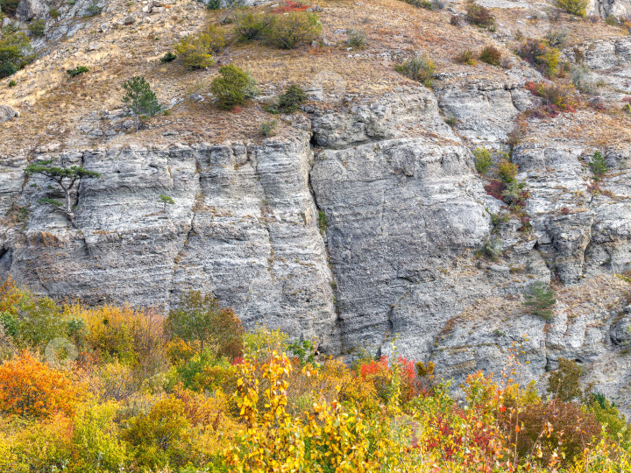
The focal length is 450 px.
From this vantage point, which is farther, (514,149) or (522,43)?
(522,43)

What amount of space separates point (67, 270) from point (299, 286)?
11.1 meters

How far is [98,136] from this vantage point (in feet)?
87.1

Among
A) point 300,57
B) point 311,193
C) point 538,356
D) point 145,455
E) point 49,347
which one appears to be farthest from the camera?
point 300,57

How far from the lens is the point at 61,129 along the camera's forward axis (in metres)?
27.0

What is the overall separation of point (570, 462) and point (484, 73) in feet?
92.6

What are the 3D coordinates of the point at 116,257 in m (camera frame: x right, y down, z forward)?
(-9.74, 1.05, 21.84)

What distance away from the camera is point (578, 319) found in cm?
2281

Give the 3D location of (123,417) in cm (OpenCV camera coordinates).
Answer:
(-465, 437, 1080)

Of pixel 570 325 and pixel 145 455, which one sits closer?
pixel 145 455

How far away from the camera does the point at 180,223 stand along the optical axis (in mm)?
22906

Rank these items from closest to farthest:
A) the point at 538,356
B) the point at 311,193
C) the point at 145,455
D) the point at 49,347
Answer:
1. the point at 145,455
2. the point at 49,347
3. the point at 538,356
4. the point at 311,193

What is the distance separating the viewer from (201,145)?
25.7 meters

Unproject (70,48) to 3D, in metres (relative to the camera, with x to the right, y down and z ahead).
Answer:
(-18.74, -14.38, 34.22)

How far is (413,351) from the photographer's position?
2241 centimetres

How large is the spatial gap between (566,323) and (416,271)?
7821mm

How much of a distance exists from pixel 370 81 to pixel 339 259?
1325 centimetres

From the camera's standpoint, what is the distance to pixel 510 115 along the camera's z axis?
30922 mm

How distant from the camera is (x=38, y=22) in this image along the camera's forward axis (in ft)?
132

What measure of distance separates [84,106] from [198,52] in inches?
361

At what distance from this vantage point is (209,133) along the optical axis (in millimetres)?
26578

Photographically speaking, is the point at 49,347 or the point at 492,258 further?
the point at 492,258

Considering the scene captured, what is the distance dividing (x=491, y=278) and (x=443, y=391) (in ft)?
51.7
